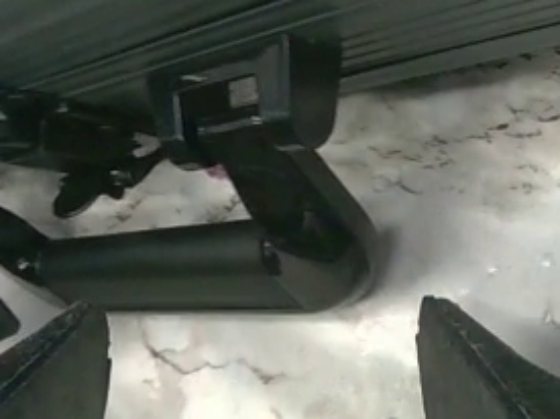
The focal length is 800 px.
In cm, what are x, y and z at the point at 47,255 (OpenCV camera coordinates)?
(-6.6, 1.3, 23.0)

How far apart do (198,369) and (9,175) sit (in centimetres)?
11.3

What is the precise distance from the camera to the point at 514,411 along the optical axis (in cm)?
9.0

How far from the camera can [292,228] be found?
0.166 meters

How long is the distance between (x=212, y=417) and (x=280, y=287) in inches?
2.64

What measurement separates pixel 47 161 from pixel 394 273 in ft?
0.280

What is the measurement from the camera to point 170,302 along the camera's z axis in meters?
0.199

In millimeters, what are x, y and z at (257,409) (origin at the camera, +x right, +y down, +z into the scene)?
(-6, 53, 211)

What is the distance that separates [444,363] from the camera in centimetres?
11.9

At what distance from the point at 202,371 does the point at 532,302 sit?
100mm

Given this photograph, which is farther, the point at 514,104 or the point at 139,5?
the point at 514,104

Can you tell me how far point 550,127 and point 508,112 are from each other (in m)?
0.010

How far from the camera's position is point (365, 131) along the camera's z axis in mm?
193

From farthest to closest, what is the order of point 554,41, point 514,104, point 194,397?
point 194,397 → point 514,104 → point 554,41

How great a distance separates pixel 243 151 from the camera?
0.149 m

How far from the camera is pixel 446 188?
7.01 inches

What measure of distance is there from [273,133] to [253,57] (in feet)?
0.054

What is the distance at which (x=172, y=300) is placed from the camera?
0.198 meters

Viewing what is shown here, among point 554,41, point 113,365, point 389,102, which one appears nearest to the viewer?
point 554,41

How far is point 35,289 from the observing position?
235mm

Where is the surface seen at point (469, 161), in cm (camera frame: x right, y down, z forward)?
(4.2, -1.1, 17.5)

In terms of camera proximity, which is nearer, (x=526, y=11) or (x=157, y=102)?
(x=526, y=11)

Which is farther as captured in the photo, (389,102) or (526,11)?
(389,102)
